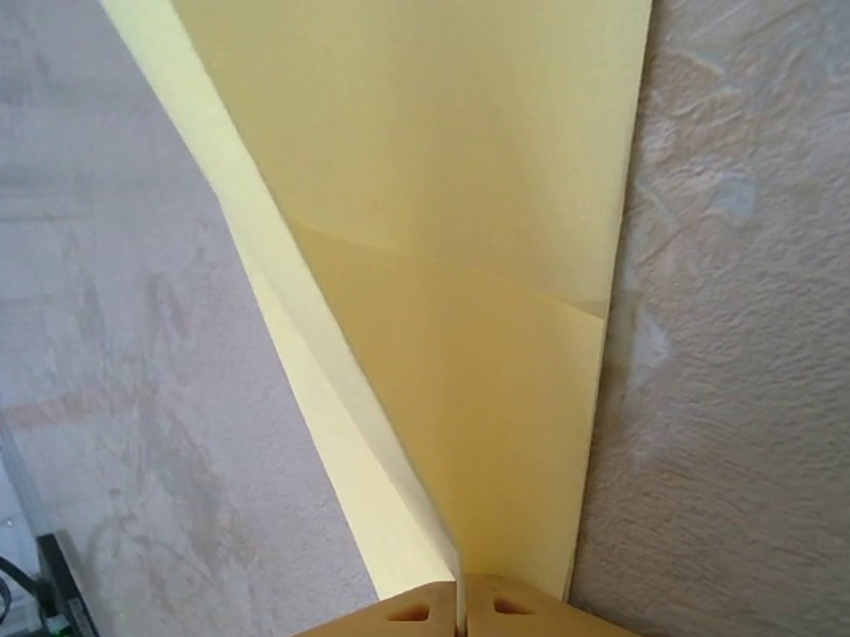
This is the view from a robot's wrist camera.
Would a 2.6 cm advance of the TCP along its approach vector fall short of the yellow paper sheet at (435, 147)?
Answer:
no
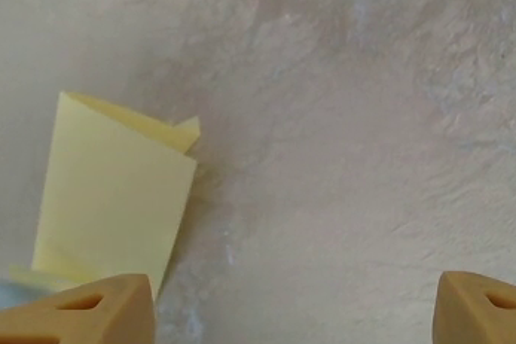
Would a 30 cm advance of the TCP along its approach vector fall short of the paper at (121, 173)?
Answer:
no
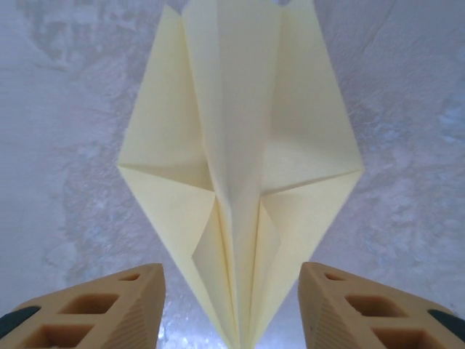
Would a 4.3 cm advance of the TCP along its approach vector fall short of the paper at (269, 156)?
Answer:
yes
